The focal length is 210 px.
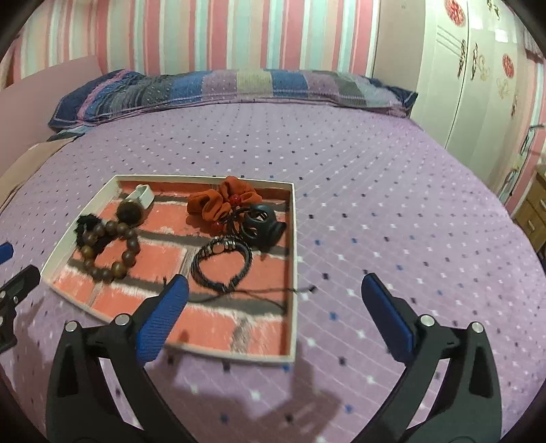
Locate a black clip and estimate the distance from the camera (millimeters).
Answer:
(261, 223), 235 millimeters

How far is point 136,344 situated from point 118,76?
179.2 centimetres

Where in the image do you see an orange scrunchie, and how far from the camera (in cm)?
(222, 201), 26.2 cm

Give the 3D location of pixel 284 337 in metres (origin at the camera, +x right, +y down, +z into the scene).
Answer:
(0.011, 0.110, 0.178)

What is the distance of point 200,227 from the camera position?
0.906 feet

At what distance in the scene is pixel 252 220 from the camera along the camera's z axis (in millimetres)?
236

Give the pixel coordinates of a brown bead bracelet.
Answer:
[113, 246]

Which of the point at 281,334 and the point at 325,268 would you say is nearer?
the point at 281,334

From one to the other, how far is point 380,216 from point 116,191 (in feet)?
1.56

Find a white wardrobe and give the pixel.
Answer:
[461,68]

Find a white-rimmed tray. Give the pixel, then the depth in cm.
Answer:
(293,259), 21.2 cm

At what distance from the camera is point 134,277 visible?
0.21 metres

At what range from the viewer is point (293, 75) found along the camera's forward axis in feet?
2.80

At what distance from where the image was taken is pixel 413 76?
798 millimetres

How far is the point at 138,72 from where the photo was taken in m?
1.10

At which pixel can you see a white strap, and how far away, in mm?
[147, 197], 279 mm

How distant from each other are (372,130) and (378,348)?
2.330ft

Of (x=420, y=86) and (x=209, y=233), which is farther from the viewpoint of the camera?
(x=420, y=86)

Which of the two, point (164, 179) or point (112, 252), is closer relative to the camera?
point (112, 252)

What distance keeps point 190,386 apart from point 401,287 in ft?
0.83

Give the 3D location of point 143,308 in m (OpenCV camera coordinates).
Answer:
(-0.055, 0.037, 0.072)

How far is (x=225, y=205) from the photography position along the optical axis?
10.46 inches

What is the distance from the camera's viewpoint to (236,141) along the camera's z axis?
48.5 centimetres
